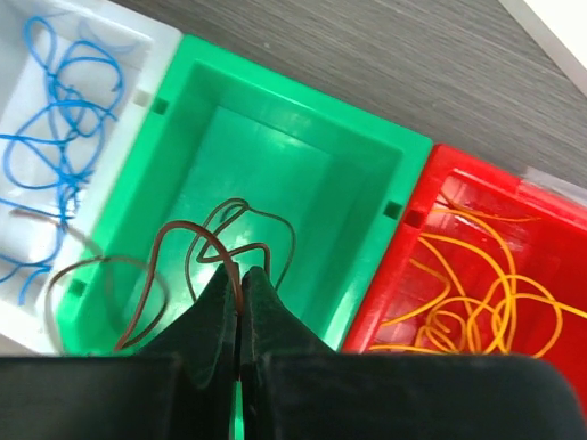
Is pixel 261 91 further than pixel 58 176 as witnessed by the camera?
No

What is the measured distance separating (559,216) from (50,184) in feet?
0.876

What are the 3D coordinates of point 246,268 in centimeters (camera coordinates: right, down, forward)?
(-2.8, 2.8, 29.0)

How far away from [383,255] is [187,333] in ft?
0.456

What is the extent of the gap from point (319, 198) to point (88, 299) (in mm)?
141

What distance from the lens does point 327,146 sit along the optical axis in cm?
26.9

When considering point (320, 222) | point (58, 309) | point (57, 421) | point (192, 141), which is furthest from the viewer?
point (320, 222)

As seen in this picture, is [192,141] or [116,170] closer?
[116,170]

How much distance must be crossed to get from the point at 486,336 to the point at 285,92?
171 mm

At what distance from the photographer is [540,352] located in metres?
0.257

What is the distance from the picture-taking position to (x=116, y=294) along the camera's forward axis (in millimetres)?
239

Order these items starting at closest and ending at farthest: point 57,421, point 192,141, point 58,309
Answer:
point 57,421 → point 58,309 → point 192,141

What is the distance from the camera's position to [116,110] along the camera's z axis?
282 mm

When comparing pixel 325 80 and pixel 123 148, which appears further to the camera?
pixel 325 80

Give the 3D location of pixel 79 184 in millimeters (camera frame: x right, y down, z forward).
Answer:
(-129, -22, 286)

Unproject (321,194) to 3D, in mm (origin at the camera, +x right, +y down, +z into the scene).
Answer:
(16, -15, 292)

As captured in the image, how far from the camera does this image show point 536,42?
29.6cm

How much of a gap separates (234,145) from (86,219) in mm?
106

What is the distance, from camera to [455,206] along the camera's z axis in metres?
0.269

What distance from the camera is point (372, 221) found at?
21.8 cm

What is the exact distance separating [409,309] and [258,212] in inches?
3.99

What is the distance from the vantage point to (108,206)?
21.1 cm

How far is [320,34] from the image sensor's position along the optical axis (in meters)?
0.295
